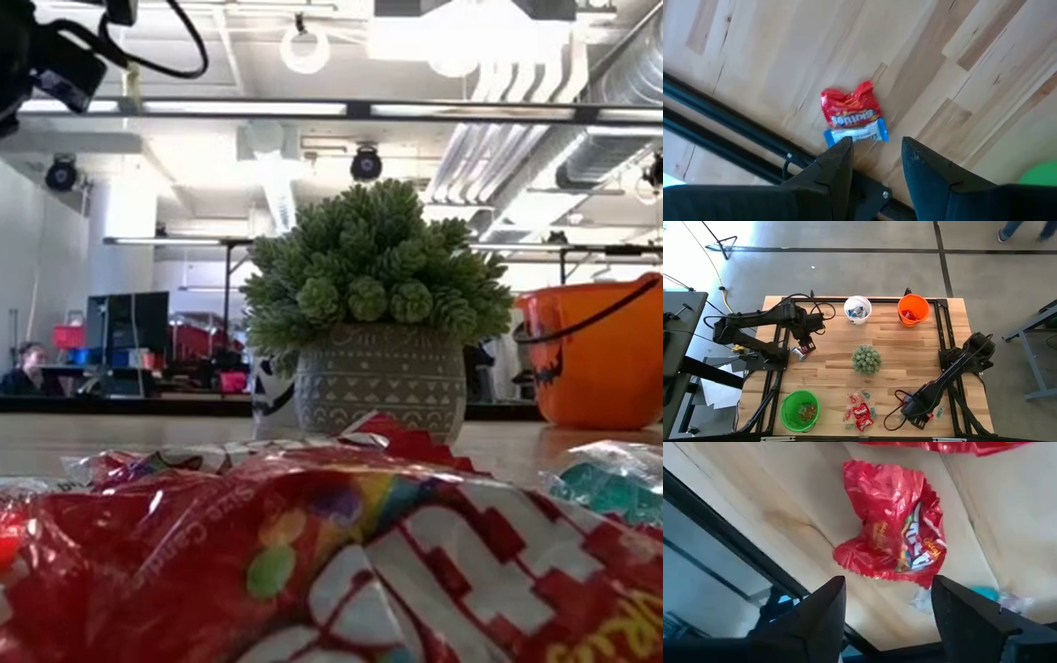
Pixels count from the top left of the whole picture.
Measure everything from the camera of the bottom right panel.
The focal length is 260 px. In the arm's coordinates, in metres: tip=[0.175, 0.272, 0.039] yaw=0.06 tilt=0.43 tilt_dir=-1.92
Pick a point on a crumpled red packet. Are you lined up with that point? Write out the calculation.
Crumpled red packet: pixel (893, 526)
Where the gripper would land: (898, 549)
Error right in the picture ≈ -0.003 m
Error up in the picture ≈ 0.013 m
Picture right, in the arm's axes = (cos(yaw), sin(yaw)) = (cos(0.06), sin(0.06)) = (0.998, 0.060)
Picture up, in the arm's axes = (-sin(yaw), cos(yaw)) = (-0.060, 0.998)
Move = error right × picture right + error up × picture up = -0.003 × (0.998, 0.060) + 0.013 × (-0.060, 0.998) = (-0.004, 0.013) m
New position = tip + move = (0.175, 0.272) + (-0.004, 0.013) = (0.171, 0.285) m
Length of the move = √((-0.004)² + 0.013²) = 0.014 m
Lined up (within 0.02 m)? 0.014 < 0.02, so yes
